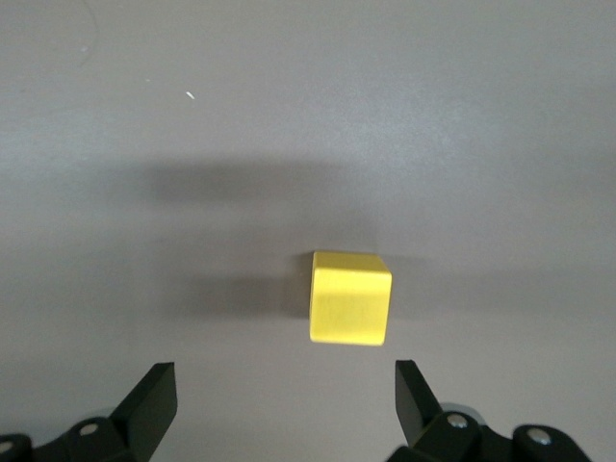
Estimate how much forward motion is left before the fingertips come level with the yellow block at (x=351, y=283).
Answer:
7.4 centimeters
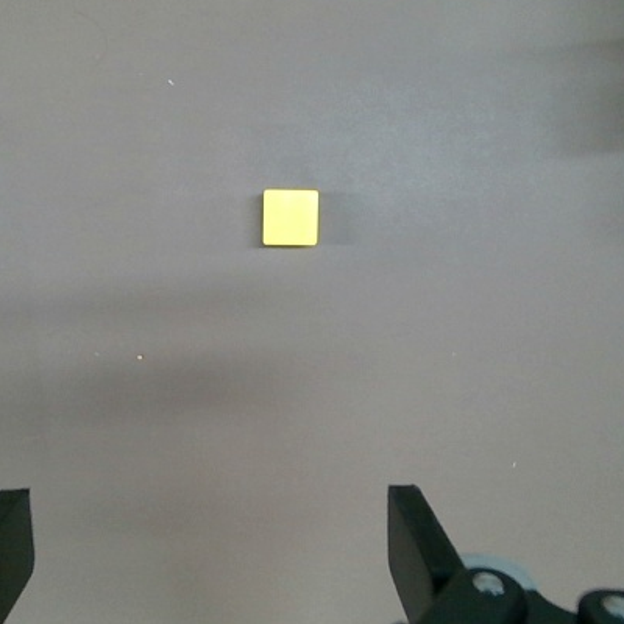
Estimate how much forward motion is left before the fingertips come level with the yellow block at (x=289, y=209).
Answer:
39.1 centimeters
